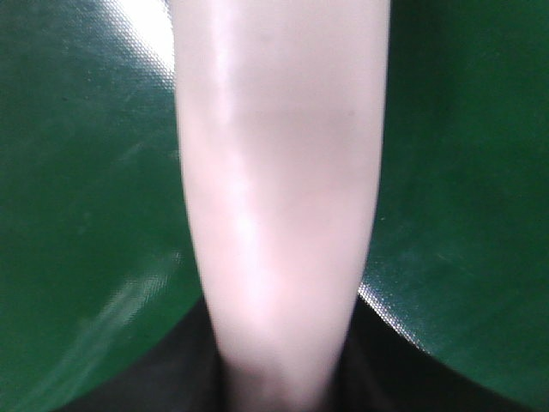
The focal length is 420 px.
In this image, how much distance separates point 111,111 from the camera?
148 mm

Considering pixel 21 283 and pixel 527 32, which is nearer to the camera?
pixel 527 32

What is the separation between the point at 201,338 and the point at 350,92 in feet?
0.175

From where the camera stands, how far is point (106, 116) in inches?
5.84

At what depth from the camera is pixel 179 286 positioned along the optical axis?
0.169m

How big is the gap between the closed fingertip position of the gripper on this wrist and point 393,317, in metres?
0.069

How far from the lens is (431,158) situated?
14.6cm

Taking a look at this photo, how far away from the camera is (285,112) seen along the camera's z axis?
74 mm

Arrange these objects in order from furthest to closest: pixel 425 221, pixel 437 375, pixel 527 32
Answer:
pixel 425 221 → pixel 527 32 → pixel 437 375

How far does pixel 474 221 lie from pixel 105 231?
0.448 feet

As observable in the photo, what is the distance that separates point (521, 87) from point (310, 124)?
9.7cm

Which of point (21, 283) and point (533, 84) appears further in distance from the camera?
point (21, 283)

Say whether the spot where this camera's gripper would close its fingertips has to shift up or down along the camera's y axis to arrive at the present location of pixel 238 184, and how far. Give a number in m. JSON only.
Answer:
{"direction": "up", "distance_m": 0.031}

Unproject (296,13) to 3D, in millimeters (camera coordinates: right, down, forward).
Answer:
(4, -29, 69)

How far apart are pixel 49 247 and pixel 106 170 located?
42mm

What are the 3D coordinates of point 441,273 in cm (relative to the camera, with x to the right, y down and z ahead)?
(6.3, 3.1, 16.0)

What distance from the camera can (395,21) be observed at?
13.2cm

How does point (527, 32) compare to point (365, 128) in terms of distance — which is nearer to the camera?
point (365, 128)

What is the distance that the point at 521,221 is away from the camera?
15.1 centimetres

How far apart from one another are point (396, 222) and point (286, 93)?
0.096 m

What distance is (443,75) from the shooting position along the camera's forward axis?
0.136 metres

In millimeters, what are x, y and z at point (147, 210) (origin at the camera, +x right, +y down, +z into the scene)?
(-47, 7, 159)

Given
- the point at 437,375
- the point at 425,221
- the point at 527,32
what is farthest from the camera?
the point at 425,221

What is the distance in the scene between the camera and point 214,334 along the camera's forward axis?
83 mm

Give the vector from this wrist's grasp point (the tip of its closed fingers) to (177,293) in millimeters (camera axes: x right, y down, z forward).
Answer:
(-39, 11, 50)

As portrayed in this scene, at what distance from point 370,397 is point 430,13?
11.3 centimetres

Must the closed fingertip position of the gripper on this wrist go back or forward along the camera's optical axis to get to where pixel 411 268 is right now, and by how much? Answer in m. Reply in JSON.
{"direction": "forward", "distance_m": 0.040}
